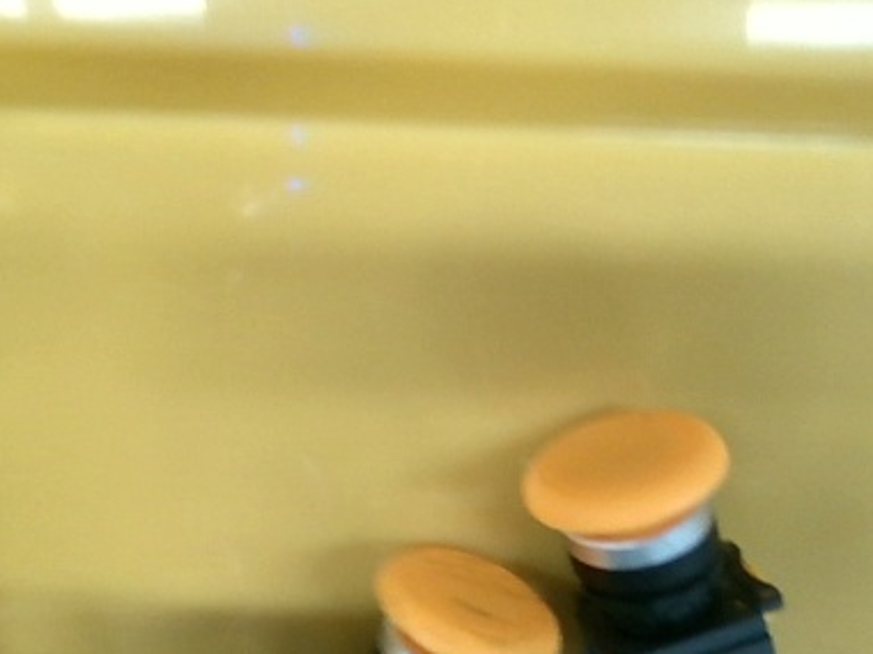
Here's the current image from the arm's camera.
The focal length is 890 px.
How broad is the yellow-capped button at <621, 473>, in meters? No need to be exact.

0.04

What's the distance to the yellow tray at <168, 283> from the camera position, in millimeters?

181

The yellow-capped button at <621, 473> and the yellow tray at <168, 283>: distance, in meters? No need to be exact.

0.10

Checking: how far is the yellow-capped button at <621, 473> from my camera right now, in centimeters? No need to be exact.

17

